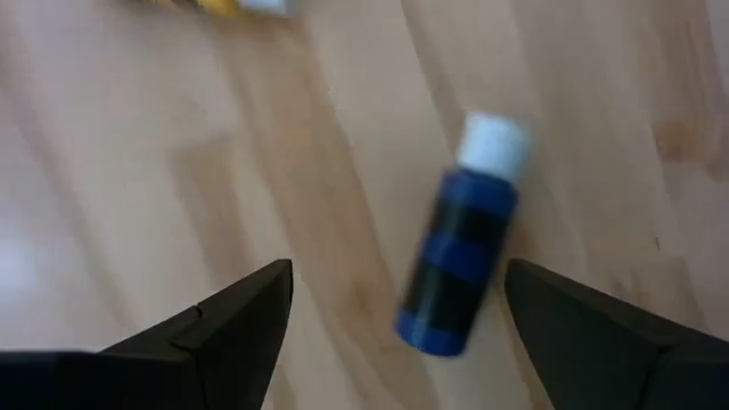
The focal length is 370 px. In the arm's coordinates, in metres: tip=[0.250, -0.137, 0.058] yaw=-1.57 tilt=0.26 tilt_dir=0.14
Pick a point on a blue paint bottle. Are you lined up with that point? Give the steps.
Blue paint bottle: pixel (459, 265)
Going straight down, the gripper lands at: (394, 233)
Gap right in the image ≈ 0.025 m
Gap up in the image ≈ -0.008 m
Image right, in the arm's axes = (cos(yaw), sin(yaw)) = (cos(-1.57), sin(-1.57)) = (0.001, -1.000)
Image up, in the arm's axes = (-sin(yaw), cos(yaw)) = (1.000, 0.001)
Move = gap right × image right + gap up × image up = 0.025 × (0.001, -1.000) + (-0.008) × (1.000, 0.001) = (-0.008, -0.025) m
New position = tip + move = (0.250, -0.137) + (-0.008, -0.025) = (0.242, -0.162) m
Distance to move = √((-0.008)² + (-0.025)²) = 0.026 m
Lined up (within 0.02 m)? 0.026 ≥ 0.02, so no
